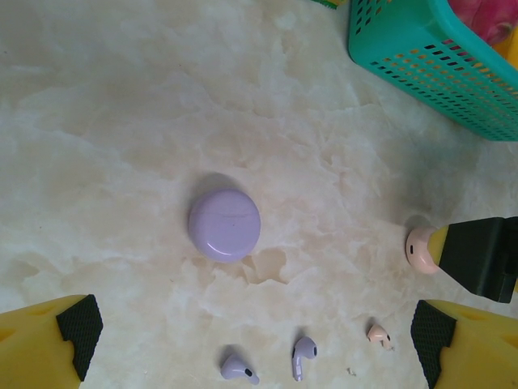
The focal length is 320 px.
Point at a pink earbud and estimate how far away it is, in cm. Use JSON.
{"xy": [376, 334], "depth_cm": 28.0}
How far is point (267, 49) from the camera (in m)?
0.257
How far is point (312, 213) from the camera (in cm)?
26.6
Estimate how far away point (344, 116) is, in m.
0.296
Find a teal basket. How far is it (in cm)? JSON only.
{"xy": [414, 44], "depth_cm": 24.7}
